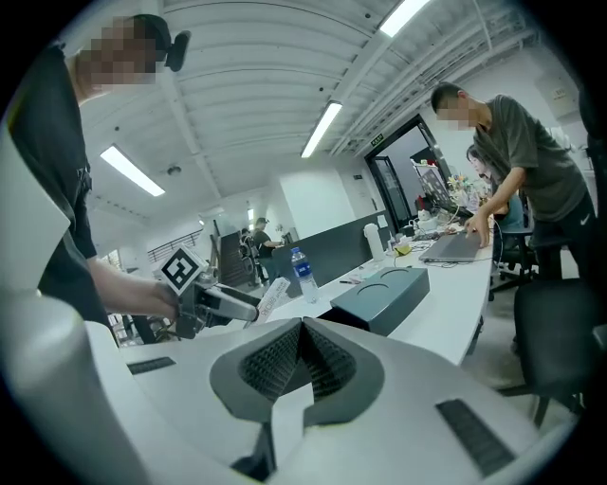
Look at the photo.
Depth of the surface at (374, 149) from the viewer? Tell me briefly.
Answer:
About 3.34 metres.
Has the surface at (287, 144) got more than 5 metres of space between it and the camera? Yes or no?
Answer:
No
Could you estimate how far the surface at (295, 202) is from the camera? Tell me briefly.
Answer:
Estimated at 2.76 metres.
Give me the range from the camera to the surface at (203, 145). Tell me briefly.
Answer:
1.63 metres.
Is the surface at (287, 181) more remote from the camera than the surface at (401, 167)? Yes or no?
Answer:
No
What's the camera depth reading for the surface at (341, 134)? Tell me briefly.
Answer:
Looks like 2.54 metres.
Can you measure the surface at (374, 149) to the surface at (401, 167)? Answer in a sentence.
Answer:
The distance is about 0.91 metres.
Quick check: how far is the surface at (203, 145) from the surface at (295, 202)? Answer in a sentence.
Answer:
It comes to 1.87 metres.
